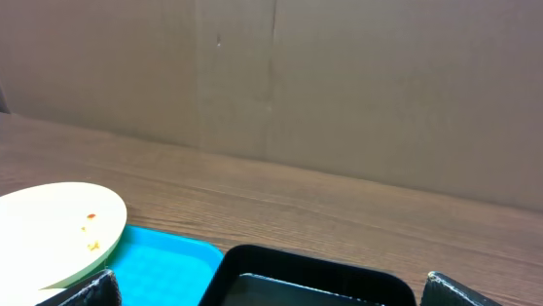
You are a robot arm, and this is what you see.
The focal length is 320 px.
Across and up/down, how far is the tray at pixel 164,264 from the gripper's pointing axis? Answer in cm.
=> left 11.9 centimetres, down 17.3 centimetres
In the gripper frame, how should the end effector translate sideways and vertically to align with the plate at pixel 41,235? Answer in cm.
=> left 27.5 centimetres, down 15.4 centimetres
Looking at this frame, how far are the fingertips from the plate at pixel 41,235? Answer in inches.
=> 15.5 inches
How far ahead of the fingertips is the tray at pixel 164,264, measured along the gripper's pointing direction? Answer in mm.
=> 210 millimetres
